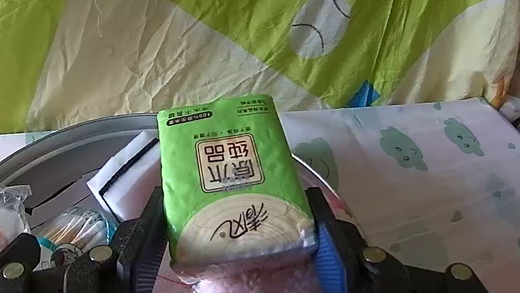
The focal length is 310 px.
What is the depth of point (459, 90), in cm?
32.9
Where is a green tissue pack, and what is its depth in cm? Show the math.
Pixel: (235, 202)
Edges: (164, 196), (297, 174)
Size in the image = √((297 − 164)² + (196 − 174)²) = 135 px
Actual size ≈ 4.7 cm
Distance = focal length × actual size / size in the image = 310 × 4.7 / 135 = 10.8 cm
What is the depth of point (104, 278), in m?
0.068
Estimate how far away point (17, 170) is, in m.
0.191
